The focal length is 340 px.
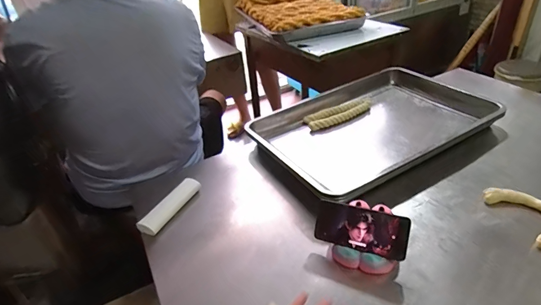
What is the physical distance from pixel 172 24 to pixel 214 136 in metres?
0.582

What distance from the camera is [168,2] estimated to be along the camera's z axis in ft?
2.580

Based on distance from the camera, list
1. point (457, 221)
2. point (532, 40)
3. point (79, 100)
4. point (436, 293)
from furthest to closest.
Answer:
point (532, 40) > point (79, 100) > point (457, 221) > point (436, 293)

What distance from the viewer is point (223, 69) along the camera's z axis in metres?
1.550

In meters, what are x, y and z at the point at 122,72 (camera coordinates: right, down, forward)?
(-0.339, -0.183, 0.786)

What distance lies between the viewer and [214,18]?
5.768 feet

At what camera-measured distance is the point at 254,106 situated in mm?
1743

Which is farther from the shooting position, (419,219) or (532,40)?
(532,40)

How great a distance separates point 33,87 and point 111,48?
0.628 feet

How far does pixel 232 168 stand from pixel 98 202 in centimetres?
45.5

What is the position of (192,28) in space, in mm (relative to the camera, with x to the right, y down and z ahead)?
(-189, -301, 827)

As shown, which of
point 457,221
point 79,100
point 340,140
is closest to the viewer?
point 457,221

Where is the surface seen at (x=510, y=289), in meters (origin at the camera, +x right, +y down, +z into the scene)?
(0.378, 0.216, 0.539)

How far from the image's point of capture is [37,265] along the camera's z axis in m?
1.208

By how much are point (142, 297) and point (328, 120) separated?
101.4cm

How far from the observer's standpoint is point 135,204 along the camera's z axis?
99.5 centimetres

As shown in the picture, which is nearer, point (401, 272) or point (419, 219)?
point (401, 272)

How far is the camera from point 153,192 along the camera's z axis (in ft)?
3.267

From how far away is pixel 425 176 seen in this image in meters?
0.758

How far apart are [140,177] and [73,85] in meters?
0.295

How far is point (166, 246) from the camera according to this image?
2.291ft

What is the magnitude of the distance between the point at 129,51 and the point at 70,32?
118mm

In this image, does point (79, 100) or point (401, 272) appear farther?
point (79, 100)
